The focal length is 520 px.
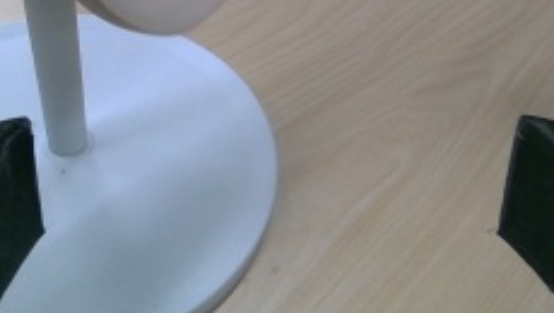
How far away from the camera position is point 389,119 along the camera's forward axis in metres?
0.324

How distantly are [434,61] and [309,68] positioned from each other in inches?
3.71

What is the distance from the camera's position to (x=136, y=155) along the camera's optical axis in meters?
0.254

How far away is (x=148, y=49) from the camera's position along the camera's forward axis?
0.992ft

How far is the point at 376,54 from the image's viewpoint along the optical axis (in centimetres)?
36.3

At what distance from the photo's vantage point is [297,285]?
241 mm

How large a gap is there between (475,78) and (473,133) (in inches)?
2.23

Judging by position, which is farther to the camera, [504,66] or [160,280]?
[504,66]

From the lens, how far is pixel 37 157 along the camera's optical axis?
24.0 cm

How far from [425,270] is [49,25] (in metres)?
0.199

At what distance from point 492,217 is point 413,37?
152mm

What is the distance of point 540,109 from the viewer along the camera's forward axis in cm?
36.1

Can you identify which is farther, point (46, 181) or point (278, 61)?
point (278, 61)

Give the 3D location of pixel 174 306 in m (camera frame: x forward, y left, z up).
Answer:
(0.211, 0.041, -0.060)

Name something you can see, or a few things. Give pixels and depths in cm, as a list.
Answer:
- white post (51, 46): 19.1 cm

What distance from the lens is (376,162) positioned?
299mm

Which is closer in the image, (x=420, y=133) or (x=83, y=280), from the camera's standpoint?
(x=83, y=280)

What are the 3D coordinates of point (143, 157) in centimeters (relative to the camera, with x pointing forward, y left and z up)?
(25.4, 6.6, -0.1)
